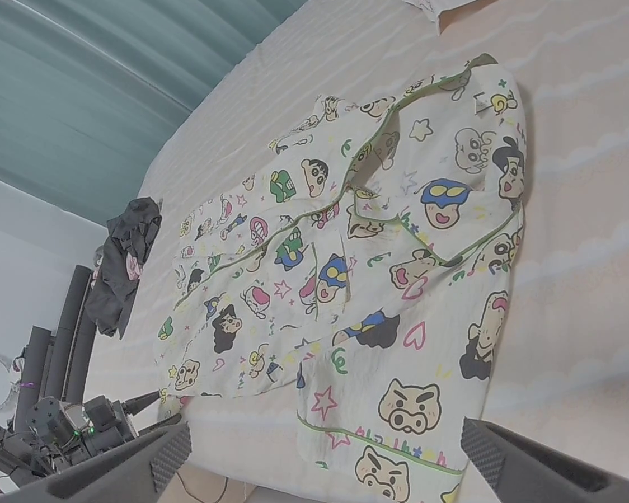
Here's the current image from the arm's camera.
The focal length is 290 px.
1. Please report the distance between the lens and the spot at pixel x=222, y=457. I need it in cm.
Somewhere near 30.1 centimeters.
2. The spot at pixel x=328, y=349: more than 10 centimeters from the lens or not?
yes
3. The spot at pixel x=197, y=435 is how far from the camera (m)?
It's 0.342 meters away.
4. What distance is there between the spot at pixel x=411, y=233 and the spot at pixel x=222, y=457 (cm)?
They're about 34.4 centimeters apart.
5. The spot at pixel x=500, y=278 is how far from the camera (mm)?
Around 184 millimeters.
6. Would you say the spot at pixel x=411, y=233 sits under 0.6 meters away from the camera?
yes
